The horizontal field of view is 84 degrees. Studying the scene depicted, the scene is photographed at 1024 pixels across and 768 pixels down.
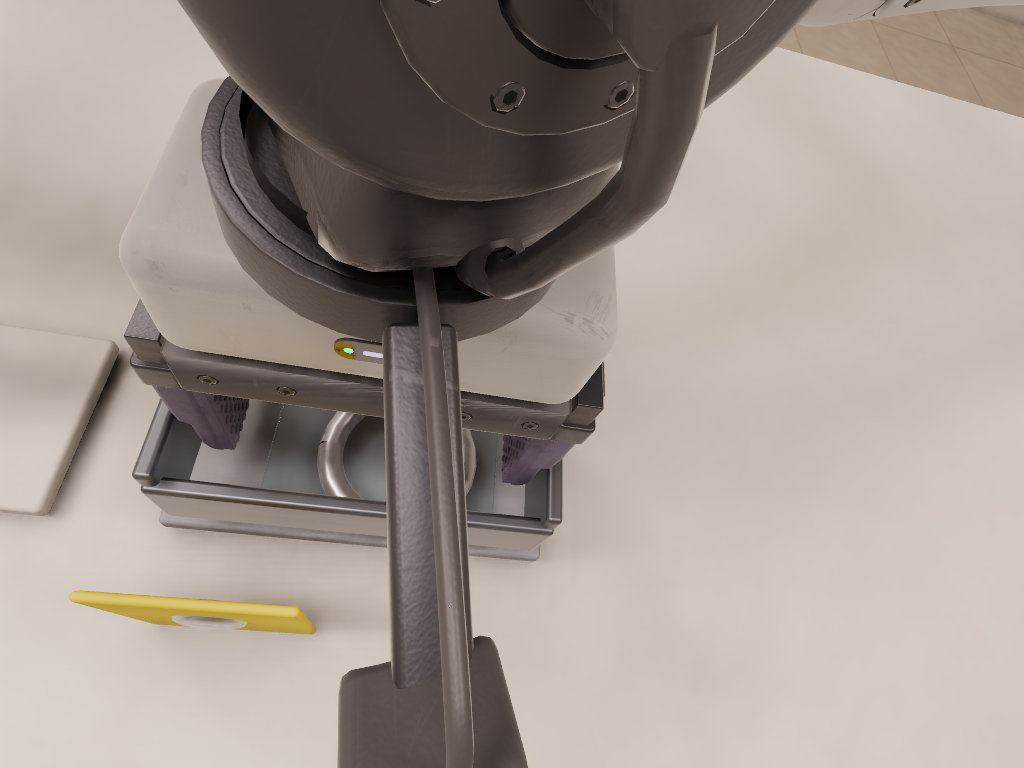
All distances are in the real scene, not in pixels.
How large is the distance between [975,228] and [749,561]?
14.74 inches

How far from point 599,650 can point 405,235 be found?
216 millimetres

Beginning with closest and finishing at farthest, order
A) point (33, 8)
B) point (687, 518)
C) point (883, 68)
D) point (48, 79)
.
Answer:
point (687, 518) → point (48, 79) → point (33, 8) → point (883, 68)

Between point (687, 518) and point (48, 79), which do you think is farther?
point (48, 79)

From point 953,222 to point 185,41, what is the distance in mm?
562

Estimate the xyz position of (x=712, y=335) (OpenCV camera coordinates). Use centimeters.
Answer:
(11.8, -2.9, 33.5)

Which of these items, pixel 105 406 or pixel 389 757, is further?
pixel 105 406

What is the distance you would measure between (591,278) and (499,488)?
0.495 ft

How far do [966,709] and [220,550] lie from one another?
341mm

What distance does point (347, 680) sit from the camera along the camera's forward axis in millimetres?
82

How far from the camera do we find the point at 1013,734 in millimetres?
265

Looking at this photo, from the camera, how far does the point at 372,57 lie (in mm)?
46

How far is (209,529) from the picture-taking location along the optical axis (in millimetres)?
218

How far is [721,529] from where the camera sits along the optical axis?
0.278 metres

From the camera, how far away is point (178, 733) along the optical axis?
195mm

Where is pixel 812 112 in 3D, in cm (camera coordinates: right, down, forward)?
(25.1, -22.7, 47.4)

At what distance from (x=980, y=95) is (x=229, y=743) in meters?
3.447

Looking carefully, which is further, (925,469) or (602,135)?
(925,469)

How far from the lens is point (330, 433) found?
232 mm

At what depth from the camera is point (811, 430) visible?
32.0 centimetres

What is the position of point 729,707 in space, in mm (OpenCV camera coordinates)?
(92, 138, 241)

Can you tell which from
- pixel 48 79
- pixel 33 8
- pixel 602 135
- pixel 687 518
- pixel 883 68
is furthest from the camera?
pixel 883 68

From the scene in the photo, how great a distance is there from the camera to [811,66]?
50.9 cm
